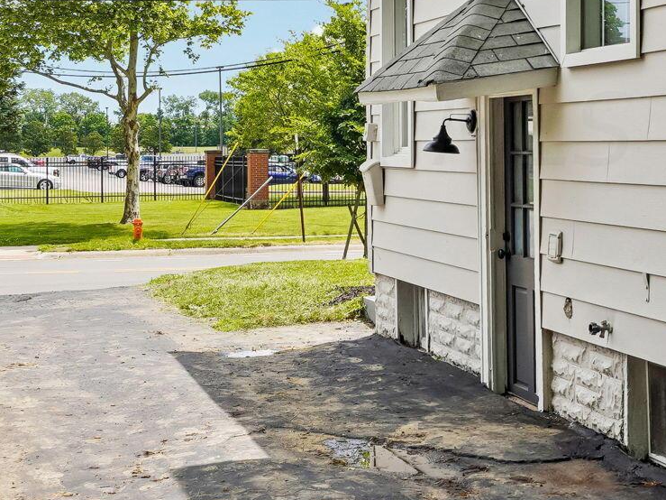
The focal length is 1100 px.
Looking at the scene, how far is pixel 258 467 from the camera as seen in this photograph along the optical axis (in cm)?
637

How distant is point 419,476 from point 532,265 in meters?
1.96

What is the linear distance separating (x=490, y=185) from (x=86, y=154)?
73.6m

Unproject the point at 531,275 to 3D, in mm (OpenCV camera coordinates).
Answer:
(1367, 173, 7509)

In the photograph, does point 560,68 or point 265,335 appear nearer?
point 560,68

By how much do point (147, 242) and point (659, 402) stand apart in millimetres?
18109

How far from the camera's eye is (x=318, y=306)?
41.2 ft

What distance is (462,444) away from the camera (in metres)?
6.77

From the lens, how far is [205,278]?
15564 millimetres

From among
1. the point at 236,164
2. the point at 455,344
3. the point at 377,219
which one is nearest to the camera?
the point at 455,344

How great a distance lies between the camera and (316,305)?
41.5 ft

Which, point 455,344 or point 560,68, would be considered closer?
point 560,68

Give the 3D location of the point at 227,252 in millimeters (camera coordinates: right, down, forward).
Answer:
(-1967, 2, 21486)

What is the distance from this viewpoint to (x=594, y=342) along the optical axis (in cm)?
667

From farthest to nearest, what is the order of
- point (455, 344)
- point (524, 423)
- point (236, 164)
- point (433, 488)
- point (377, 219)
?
point (236, 164) > point (377, 219) > point (455, 344) > point (524, 423) > point (433, 488)

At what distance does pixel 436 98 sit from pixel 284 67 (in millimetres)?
22700

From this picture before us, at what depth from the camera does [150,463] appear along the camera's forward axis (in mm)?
6572

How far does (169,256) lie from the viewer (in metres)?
20.7

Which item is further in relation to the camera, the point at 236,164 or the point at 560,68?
the point at 236,164

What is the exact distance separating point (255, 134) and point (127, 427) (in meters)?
24.4

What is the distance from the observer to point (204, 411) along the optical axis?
7804mm

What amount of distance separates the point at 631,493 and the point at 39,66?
870 inches

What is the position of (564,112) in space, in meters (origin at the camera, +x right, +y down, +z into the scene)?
(1.47, -0.87, 6.80)
